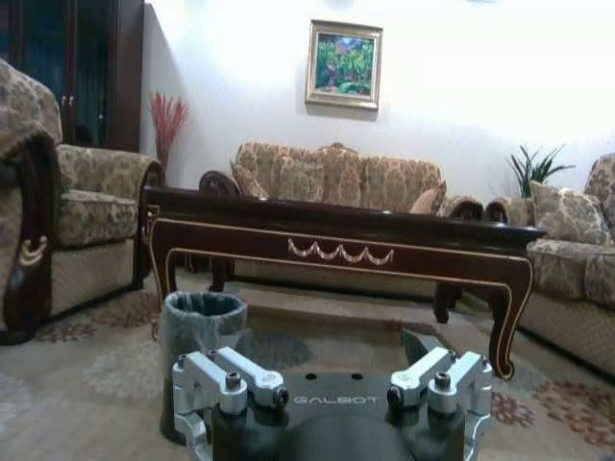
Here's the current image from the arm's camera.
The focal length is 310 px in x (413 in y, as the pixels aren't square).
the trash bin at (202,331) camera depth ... 0.79 meters.
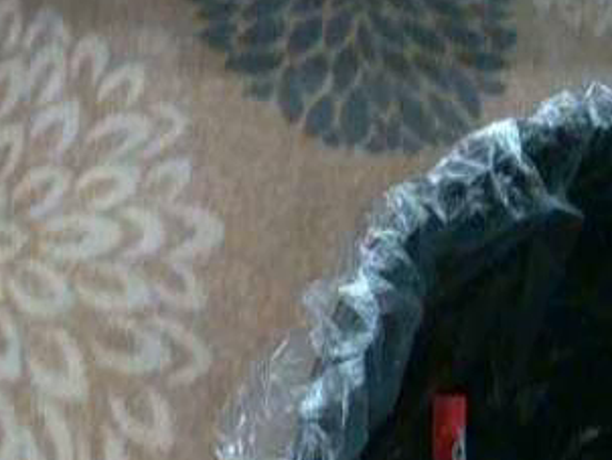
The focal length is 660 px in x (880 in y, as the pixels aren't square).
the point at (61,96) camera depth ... 0.60 meters.
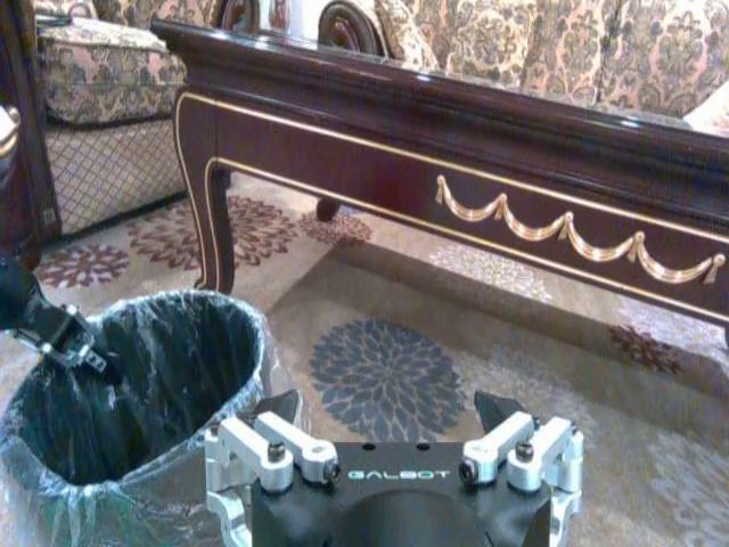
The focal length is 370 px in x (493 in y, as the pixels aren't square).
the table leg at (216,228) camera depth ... 0.89 meters.
